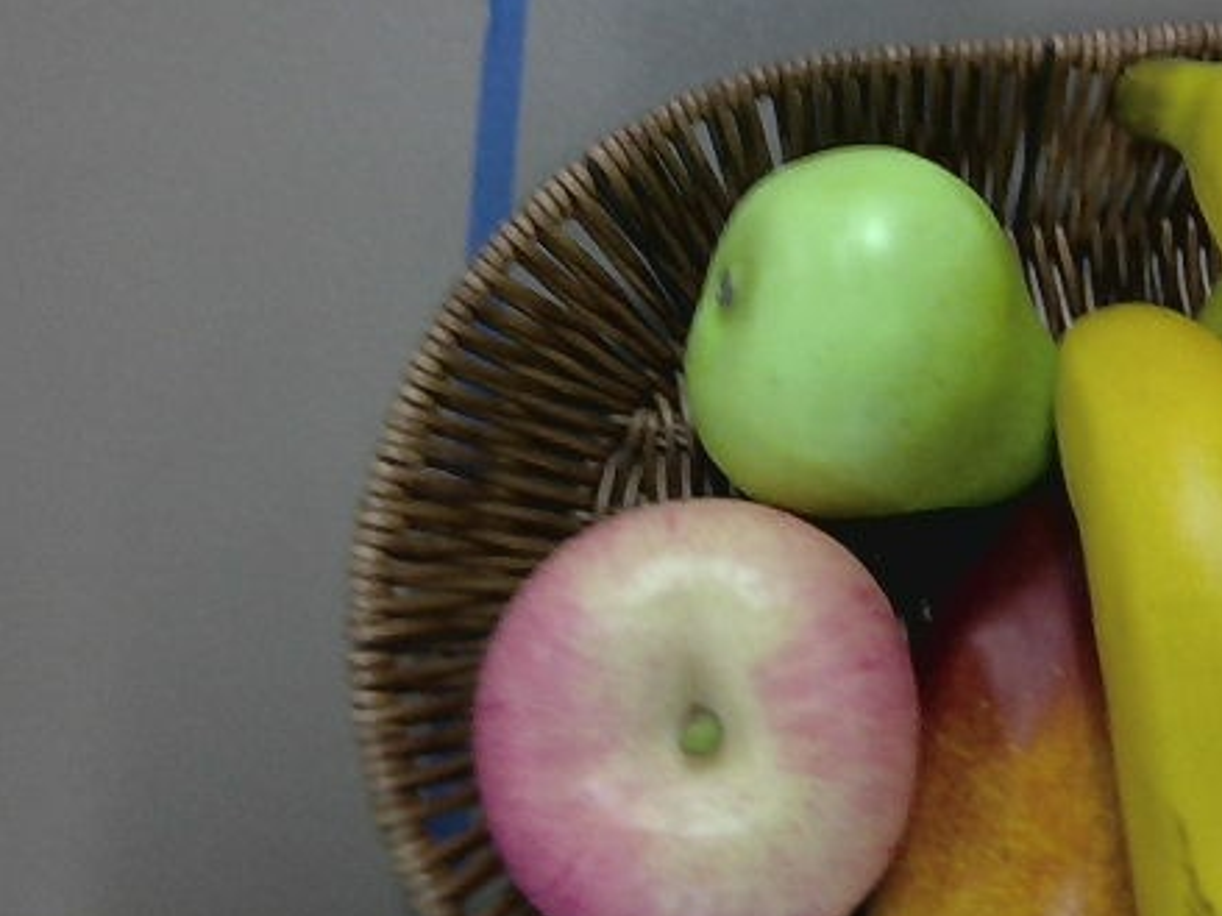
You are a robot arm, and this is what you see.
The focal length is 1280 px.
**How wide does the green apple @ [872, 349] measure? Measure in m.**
approximately 0.071m

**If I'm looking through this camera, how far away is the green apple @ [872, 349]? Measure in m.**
approximately 0.236m

